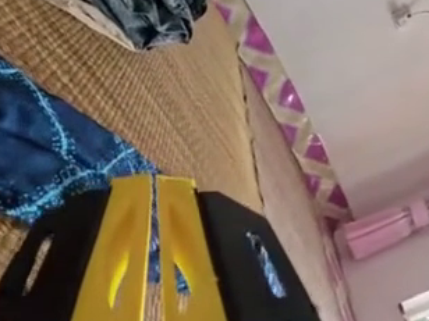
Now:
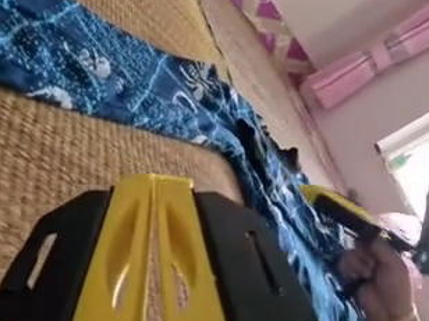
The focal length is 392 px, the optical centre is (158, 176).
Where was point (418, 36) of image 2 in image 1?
out of view
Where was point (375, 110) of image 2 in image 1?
[406, 268]
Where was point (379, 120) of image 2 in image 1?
[408, 279]
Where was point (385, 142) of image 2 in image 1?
[410, 302]
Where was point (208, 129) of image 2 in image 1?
hidden
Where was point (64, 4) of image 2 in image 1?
[120, 150]
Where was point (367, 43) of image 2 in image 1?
[408, 199]
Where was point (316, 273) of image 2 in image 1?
out of view
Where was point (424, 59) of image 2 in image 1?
out of view
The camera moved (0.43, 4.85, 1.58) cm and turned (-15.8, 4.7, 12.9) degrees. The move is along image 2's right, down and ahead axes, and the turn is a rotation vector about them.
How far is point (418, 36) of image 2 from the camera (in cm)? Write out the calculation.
Same point in image 1: out of view, so can't triangulate
Estimated depth: about 199.1 cm
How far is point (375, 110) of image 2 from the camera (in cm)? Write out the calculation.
Same point in image 1: (406, 268)
Lens distortion: too large to triangulate
Estimated depth: about 216.4 cm
